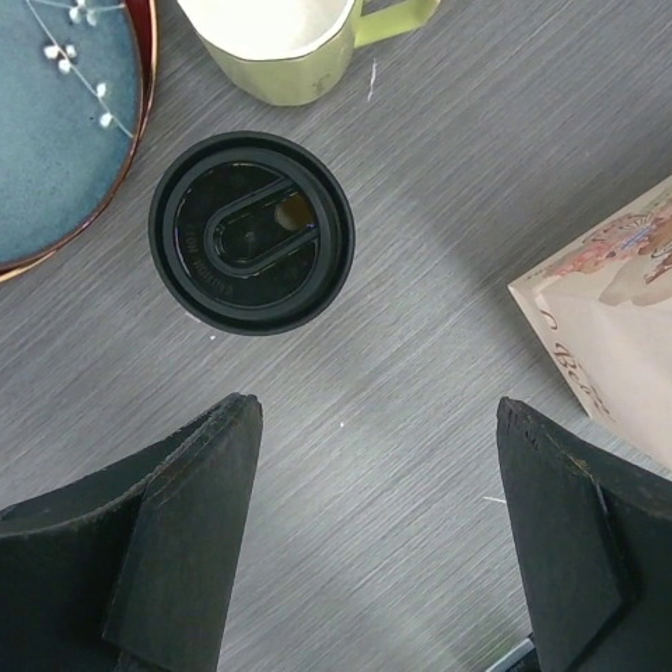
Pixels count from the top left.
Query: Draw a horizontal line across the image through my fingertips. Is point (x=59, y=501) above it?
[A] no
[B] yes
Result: A
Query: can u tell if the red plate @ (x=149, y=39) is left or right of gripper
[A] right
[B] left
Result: B
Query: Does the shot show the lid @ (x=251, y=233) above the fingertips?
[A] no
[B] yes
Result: B
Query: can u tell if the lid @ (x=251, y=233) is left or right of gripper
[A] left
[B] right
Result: A
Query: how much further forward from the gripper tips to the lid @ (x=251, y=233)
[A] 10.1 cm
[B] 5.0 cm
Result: A
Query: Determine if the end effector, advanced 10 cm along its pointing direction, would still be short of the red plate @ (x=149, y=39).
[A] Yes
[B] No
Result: A
